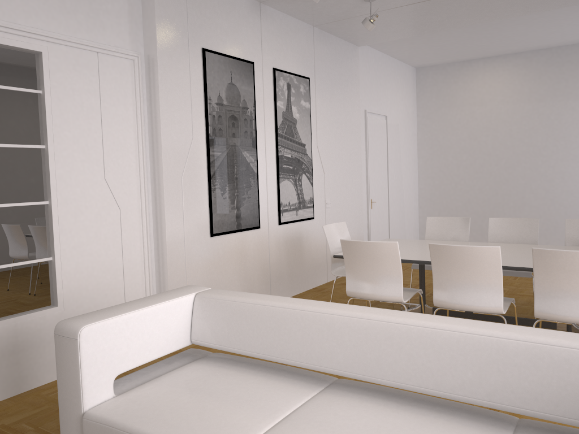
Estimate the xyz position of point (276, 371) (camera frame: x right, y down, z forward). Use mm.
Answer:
(-62, 767, 2327)

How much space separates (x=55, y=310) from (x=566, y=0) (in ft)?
20.1

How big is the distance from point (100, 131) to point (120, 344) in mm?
2286

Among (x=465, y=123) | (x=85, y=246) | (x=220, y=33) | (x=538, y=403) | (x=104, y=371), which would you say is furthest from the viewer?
(x=465, y=123)

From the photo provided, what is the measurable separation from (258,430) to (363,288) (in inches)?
86.8

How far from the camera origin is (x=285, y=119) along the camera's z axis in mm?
5823

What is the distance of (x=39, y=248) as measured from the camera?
11.8 ft

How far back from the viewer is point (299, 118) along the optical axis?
6067 millimetres

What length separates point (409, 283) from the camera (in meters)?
6.47

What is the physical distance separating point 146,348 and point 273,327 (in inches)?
23.3

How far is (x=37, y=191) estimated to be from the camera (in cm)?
359

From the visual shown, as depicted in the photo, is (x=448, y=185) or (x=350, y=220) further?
(x=448, y=185)

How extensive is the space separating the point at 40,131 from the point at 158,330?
2051 mm

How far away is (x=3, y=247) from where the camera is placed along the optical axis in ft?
11.1

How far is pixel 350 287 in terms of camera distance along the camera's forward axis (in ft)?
13.0

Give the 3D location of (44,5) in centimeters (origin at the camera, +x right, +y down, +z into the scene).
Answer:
(-175, -144, 358)

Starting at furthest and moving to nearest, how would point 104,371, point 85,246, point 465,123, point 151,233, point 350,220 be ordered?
point 465,123 → point 350,220 → point 151,233 → point 85,246 → point 104,371

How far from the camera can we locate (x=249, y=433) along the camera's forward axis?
1.77m

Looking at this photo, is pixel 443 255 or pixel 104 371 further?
pixel 443 255

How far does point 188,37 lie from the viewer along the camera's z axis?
454 centimetres

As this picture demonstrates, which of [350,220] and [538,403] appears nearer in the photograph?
[538,403]

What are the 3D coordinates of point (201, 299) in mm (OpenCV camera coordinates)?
(-444, 465, 2515)

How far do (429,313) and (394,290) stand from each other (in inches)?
40.7
